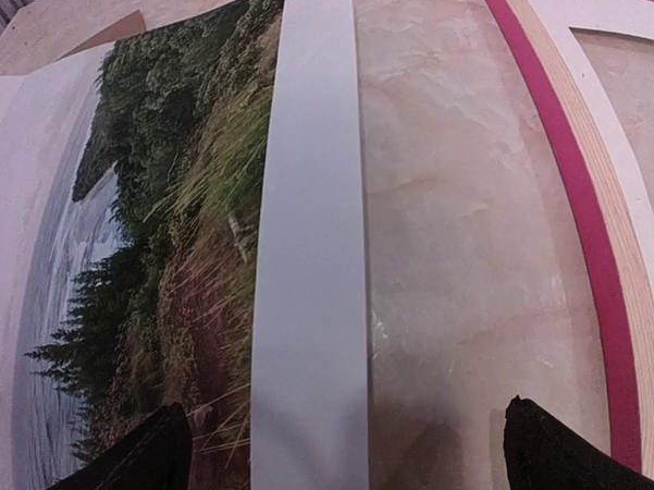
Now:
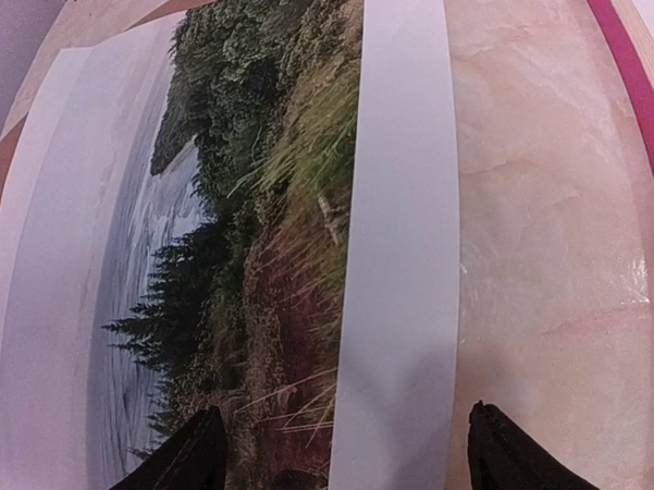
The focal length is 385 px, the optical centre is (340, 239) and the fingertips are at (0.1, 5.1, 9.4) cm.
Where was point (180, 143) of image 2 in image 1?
[100, 170]
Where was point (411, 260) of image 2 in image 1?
[317, 274]
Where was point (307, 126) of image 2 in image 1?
[220, 151]
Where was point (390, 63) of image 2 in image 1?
[300, 89]
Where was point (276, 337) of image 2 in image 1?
[190, 356]
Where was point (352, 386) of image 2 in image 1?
[265, 400]
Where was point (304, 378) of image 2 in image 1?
[218, 396]
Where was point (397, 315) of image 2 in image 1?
[305, 327]
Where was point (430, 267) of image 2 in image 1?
[335, 280]
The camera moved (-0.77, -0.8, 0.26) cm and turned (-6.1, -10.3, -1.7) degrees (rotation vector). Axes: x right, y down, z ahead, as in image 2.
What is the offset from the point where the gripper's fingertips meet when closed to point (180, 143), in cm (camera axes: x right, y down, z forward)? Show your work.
Same point in image 1: (100, 170)
Lens distortion: too large to triangulate
Estimated depth ≈ 17.3 cm
Right of the camera ≈ -7.8 cm
Down from the camera ≈ -4.7 cm
Offset = (right, down, depth) - fingertips = (-7.8, -4.7, 17.3) - (0.1, 5.1, 9.4) = (-7.9, -9.8, 7.9) cm
Between the fingers? no
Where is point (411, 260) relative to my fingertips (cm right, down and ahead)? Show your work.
Same point in image 1: (317, 274)
Lens distortion: small
Without the rotation = (317, 274) rotated by (6.1, 10.3, 1.7) degrees = (386, 233)
Shift in y = 233 - 260 = -27 px
Pixels from centre = 233 - 239 = -6 px
Depth = (focal length · move down - pixels from centre · move ahead) / shift = (385 · (-0.8) - (-6) · 0.26) / (-27) = (-308 - (-1.56)) / (-27) = -306.44 / (-27) = 11.3 cm
Right of the camera = (x - centre x) · depth / focal length = (411 - 340) · 11.3 / 385 = 2.1 cm
Down from the camera = (y - centre y) · depth / focal length = (260 - 239) · 11.3 / 385 = 0.6 cm
Offset = (right, down, depth) - fingertips = (2.1, 0.6, 11.3) - (0.1, 5.1, 9.4) = (2.0, -4.5, 1.9) cm
Between the fingers? no
